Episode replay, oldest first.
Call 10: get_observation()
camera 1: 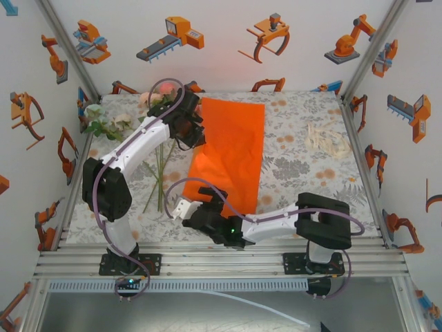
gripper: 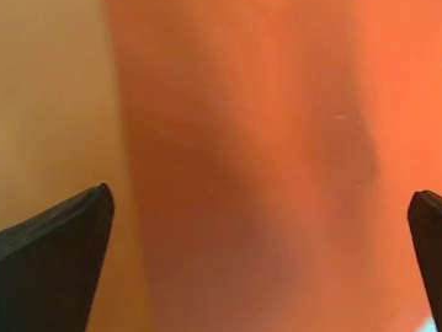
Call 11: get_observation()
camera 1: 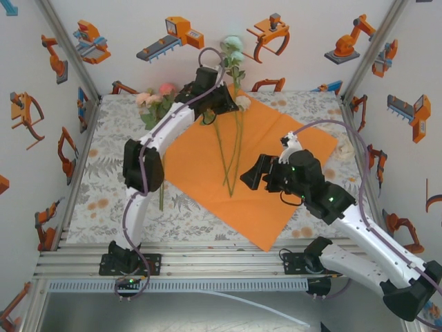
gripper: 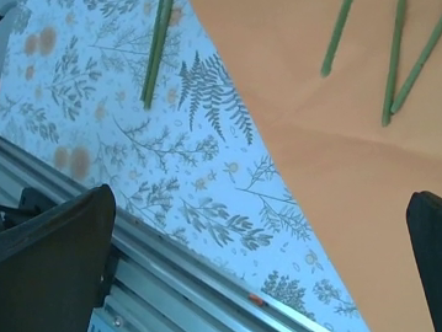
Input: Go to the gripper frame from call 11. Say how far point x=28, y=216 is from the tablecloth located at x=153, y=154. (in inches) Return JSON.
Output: {"answer_in": 7.4}
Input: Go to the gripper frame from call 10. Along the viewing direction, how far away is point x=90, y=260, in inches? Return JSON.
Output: {"answer_in": 5.4}
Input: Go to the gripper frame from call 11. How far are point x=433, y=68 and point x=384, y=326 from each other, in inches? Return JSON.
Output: {"answer_in": 7.3}
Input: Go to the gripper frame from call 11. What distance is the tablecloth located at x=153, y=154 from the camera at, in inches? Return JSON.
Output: {"answer_in": 19.8}
